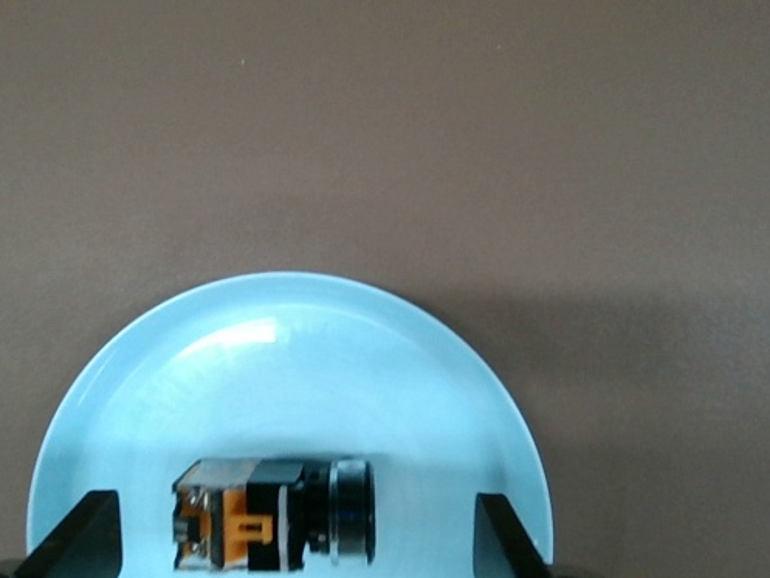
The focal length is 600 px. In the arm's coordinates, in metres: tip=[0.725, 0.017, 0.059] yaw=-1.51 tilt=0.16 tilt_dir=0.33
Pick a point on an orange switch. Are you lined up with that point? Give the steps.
Orange switch: pixel (275, 515)
Going straight down, the gripper lands at: (308, 496)
Error right in the picture ≈ -0.010 m
Error up in the picture ≈ -0.005 m
Picture right, in the arm's axes = (cos(yaw), sin(yaw)) = (cos(-1.51), sin(-1.51)) = (0.061, -0.998)
Picture up, in the arm's axes = (-sin(yaw), cos(yaw)) = (0.998, 0.061)
Move = error right × picture right + error up × picture up = -0.010 × (0.061, -0.998) + (-0.005) × (0.998, 0.061) = (-0.006, 0.010) m
Target = tip + move = (0.725, 0.017) + (-0.006, 0.010) = (0.719, 0.027) m
Length of the move = √((-0.006)² + 0.010²) = 0.012 m
Lined up (within 0.02 m)? 0.012 < 0.02, so yes
